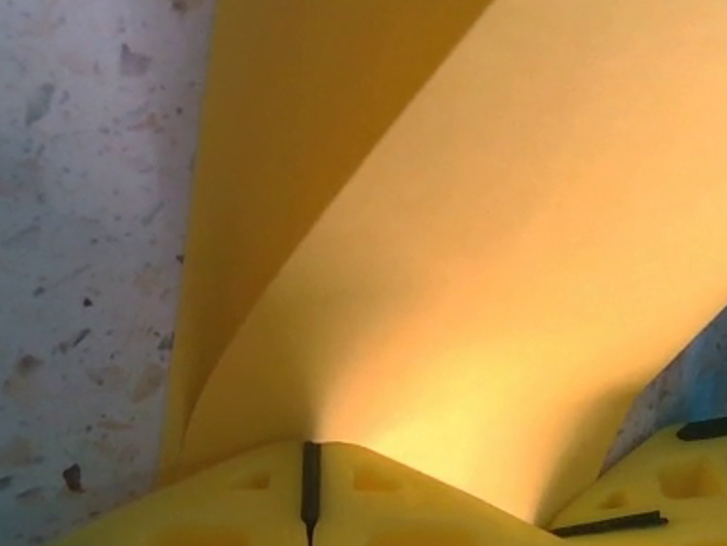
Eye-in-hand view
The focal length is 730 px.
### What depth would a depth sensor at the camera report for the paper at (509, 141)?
94 mm

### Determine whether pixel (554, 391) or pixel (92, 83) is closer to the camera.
pixel (92, 83)

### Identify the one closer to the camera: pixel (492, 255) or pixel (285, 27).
pixel (285, 27)

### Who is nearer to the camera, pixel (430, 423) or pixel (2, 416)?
pixel (2, 416)

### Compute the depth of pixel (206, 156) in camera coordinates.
71 mm

